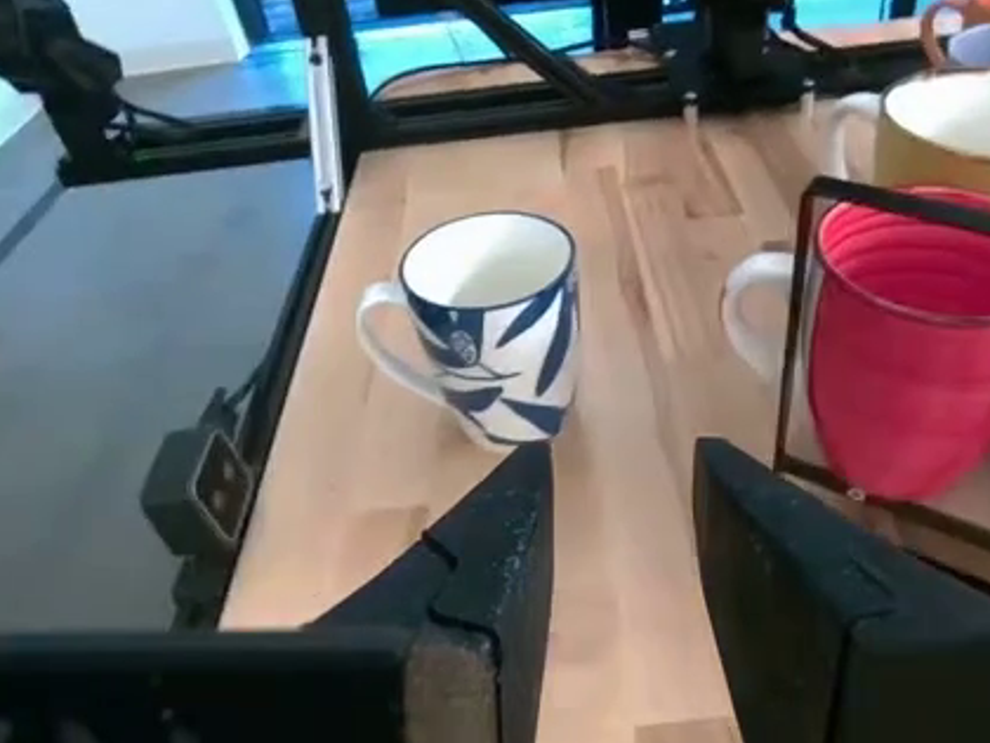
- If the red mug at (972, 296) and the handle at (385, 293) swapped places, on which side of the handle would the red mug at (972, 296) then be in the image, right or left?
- left
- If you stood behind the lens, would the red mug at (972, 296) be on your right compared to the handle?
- yes
